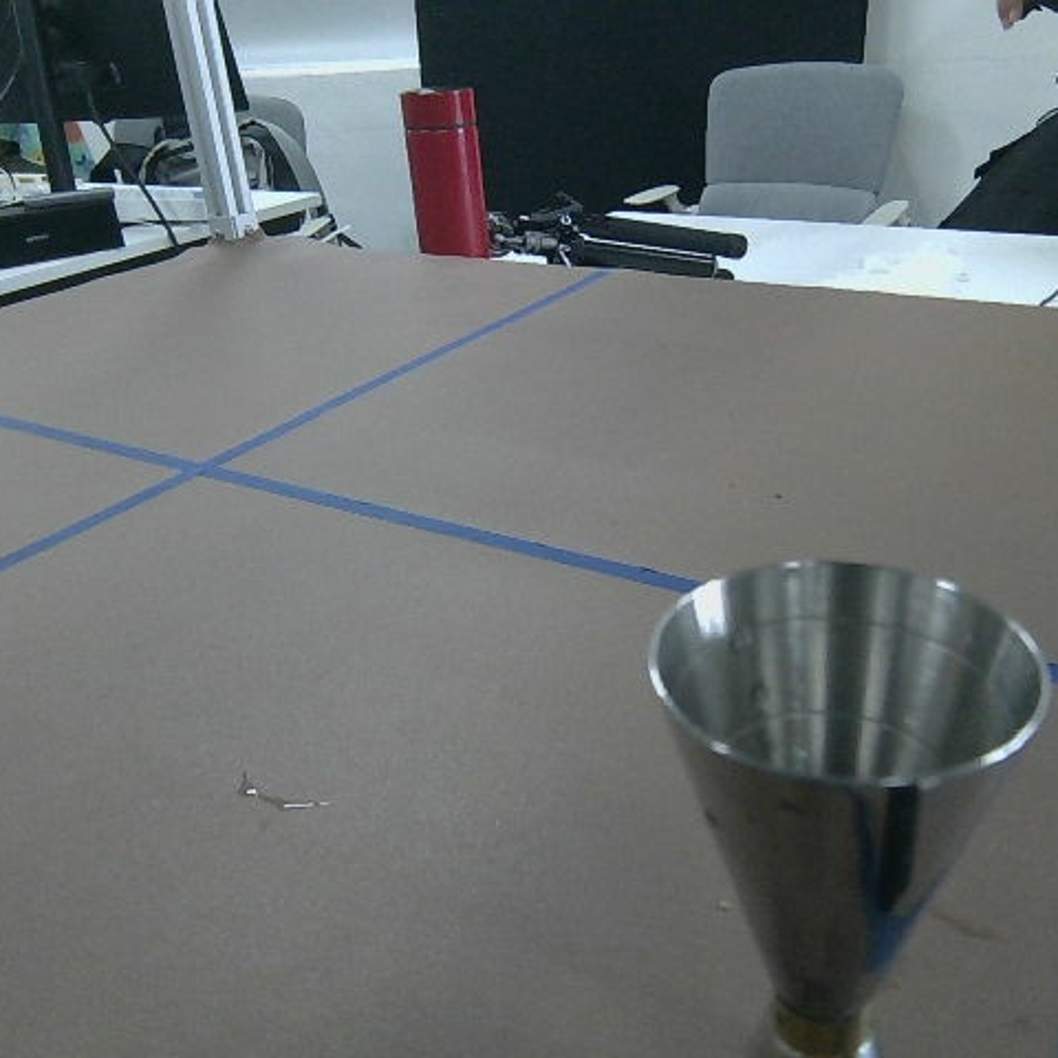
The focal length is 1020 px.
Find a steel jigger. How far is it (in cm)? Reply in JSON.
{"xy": [851, 704], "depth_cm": 14.7}
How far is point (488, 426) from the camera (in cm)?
51.6
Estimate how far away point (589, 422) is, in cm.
51.5
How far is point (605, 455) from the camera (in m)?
0.478
